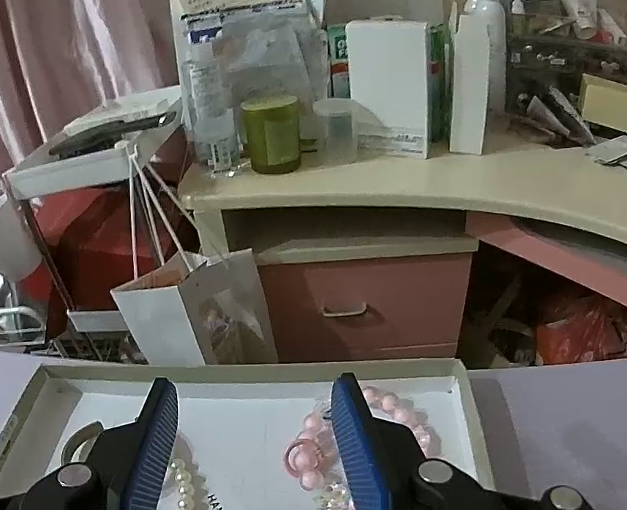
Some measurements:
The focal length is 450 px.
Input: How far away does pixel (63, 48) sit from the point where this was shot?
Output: Around 77.6 cm
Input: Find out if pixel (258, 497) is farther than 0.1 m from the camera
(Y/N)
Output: Y
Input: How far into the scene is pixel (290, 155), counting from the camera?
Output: Around 58.7 cm
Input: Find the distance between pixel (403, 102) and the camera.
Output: Around 57.8 cm
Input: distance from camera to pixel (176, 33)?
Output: Around 60.5 cm
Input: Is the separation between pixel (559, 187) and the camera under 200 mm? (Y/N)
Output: N
